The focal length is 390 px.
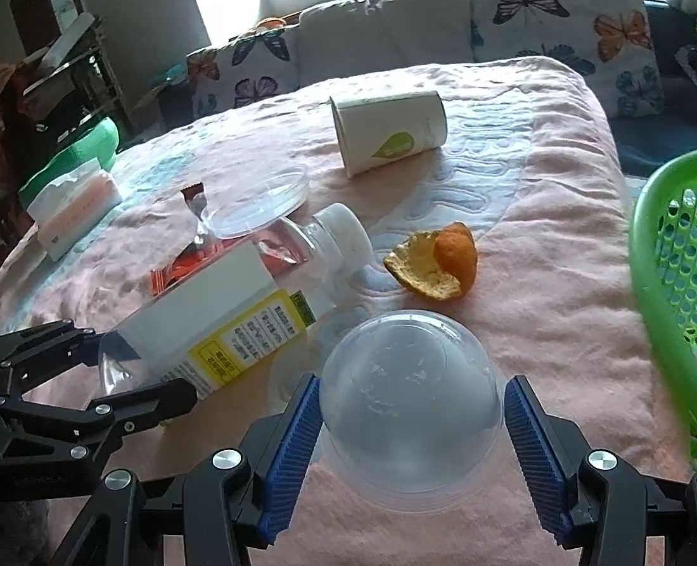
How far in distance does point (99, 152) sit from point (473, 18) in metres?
1.02

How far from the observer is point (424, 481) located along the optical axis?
10.2cm

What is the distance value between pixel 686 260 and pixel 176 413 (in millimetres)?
374

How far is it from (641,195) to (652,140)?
873 millimetres

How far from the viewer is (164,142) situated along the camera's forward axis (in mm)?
711

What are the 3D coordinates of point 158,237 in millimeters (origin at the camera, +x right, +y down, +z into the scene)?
(-197, -46, 366)

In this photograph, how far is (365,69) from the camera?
1.09 m

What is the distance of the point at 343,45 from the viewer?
3.548ft

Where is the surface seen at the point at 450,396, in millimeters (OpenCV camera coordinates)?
(26, 30, 97)

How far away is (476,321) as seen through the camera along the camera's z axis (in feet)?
0.57

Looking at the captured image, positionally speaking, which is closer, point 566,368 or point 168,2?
point 566,368

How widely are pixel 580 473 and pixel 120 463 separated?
0.23 meters

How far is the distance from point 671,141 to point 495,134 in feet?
2.71

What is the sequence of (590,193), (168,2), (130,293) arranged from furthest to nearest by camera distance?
1. (168,2)
2. (130,293)
3. (590,193)

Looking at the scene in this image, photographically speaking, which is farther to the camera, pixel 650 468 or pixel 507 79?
pixel 507 79

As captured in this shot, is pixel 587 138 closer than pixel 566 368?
No

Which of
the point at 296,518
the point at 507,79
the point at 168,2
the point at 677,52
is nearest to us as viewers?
the point at 296,518

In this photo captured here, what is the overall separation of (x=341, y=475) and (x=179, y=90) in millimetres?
1798

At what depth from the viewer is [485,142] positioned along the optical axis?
0.30 m

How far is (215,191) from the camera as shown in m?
0.39

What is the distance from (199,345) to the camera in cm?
17.4

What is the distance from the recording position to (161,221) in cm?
39.5

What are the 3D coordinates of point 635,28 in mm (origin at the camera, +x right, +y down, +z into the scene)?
(788, -755, 713)
